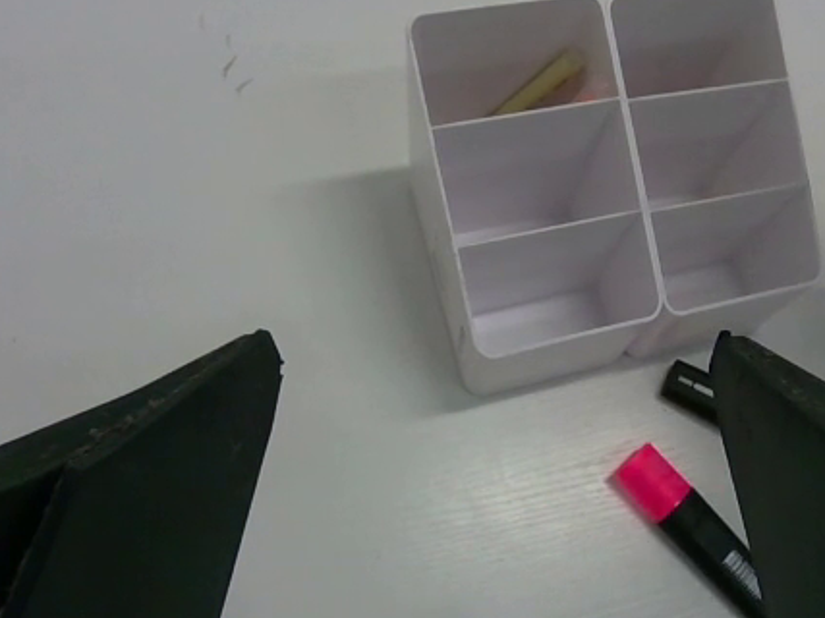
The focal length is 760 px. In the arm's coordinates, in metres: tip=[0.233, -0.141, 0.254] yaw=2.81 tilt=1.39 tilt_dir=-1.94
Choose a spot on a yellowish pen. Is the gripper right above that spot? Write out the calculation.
Yellowish pen: at (543, 82)
Spot straight below the gripper: (410, 547)
Error right in the picture ≈ 0.048 m
Error up in the picture ≈ 0.216 m
Picture right, in the arm's axes = (cos(yaw), sin(yaw)) = (cos(2.81), sin(2.81)) = (-0.946, 0.326)
Picture up, in the arm's axes = (-sin(yaw), cos(yaw)) = (-0.326, -0.946)
Move = error right * picture right + error up * picture up = 0.048 * (-0.946, 0.326) + 0.216 * (-0.326, -0.946) = (-0.116, -0.189) m
Target = tip + move = (0.233, -0.141) + (-0.116, -0.189) = (0.117, -0.330) m
Length of the move = sqrt((-0.116)^2 + (-0.189)^2) = 0.222 m
Lined up (within 0.02 m)? 0.222 >= 0.02, so no
